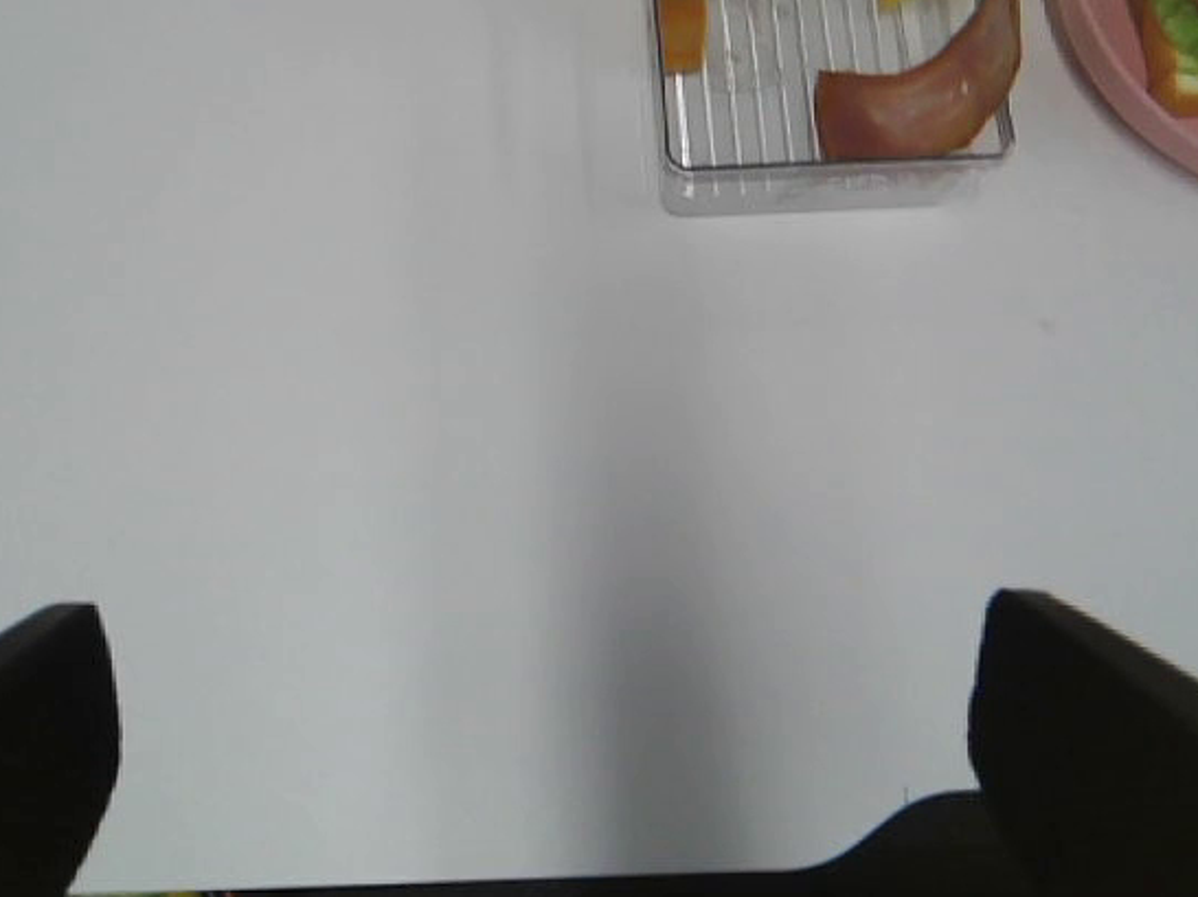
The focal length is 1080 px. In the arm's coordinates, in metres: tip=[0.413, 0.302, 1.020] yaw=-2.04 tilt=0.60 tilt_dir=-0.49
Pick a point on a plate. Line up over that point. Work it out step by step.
Plate: pixel (1109, 62)
Going straight down, the gripper lands at: (513, 656)
Gap right in the image ≈ 0.240 m
Gap up in the image ≈ 0.239 m
Image right, in the arm's axes = (cos(yaw), sin(yaw)) = (cos(-2.04), sin(-2.04)) = (-0.452, -0.892)
Image up, in the arm's axes = (-sin(yaw), cos(yaw)) = (0.892, -0.452)
Move = gap right × image right + gap up × image up = 0.240 × (-0.452, -0.892) + 0.239 × (0.892, -0.452) = (0.105, -0.322) m
Target = tip + move = (0.413, 0.302) + (0.105, -0.322) = (0.518, -0.020) m
Distance to move = √(0.105² + (-0.322)²) = 0.339 m
Already lined up (within 0.02 m)? 0.339 ≥ 0.02, so no
